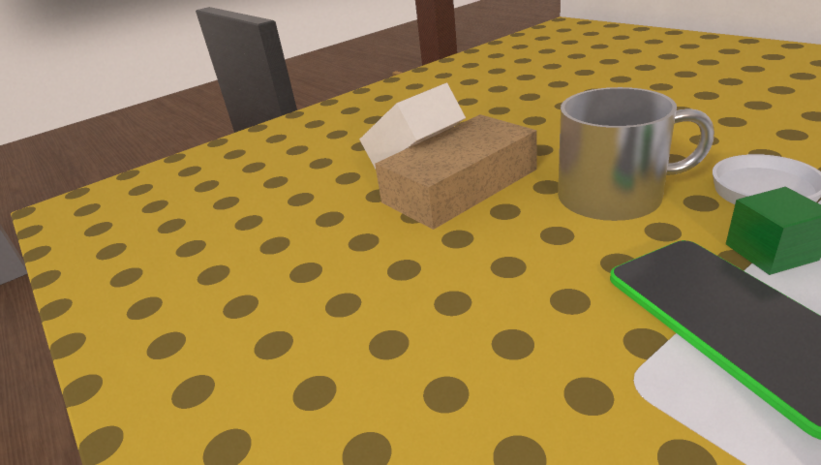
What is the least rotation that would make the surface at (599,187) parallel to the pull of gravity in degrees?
0
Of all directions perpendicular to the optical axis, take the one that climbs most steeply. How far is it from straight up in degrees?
33
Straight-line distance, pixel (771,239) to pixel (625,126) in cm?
12.1
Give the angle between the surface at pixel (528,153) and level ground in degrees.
90
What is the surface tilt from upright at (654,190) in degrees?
0
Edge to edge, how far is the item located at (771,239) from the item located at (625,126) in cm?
6.3
